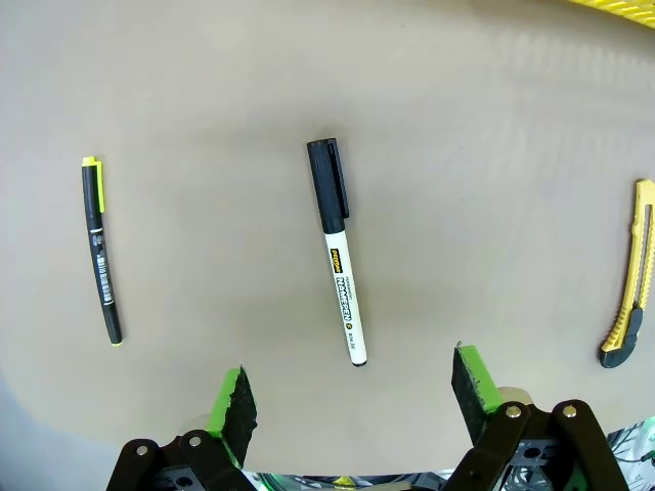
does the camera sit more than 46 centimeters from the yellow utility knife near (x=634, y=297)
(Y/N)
N
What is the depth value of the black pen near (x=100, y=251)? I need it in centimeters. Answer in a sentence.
Its depth is about 21.5 centimeters.
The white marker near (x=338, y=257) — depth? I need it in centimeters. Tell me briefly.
Close to 20.6 centimeters.
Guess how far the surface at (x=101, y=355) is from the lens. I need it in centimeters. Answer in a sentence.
Its depth is about 24.7 centimeters.
